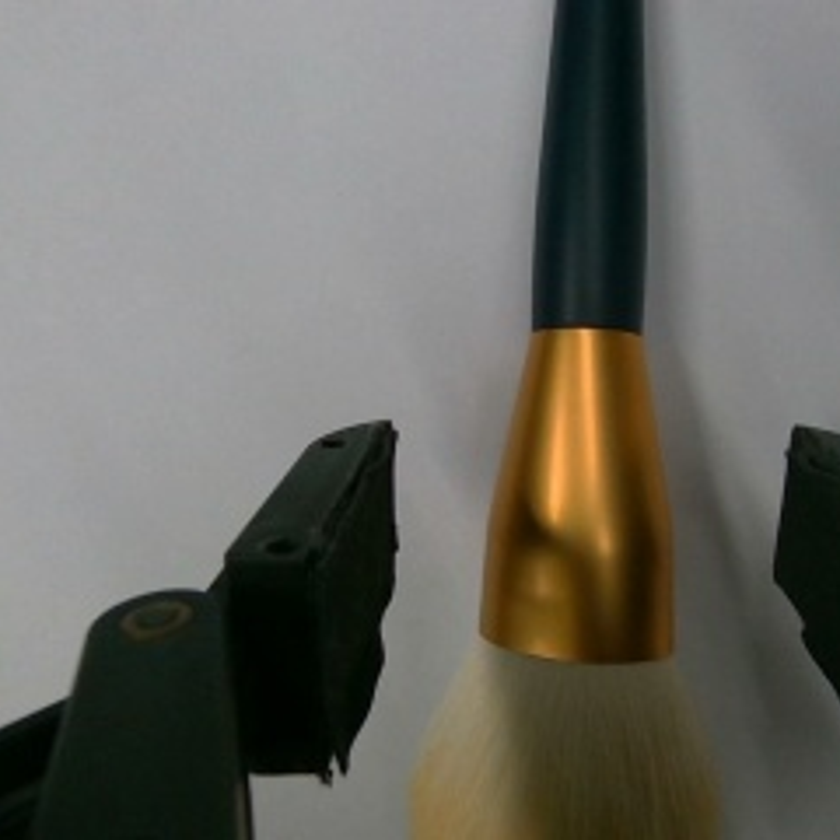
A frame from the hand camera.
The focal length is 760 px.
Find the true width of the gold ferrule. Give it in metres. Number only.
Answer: 0.024
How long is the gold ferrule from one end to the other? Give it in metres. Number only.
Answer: 0.046
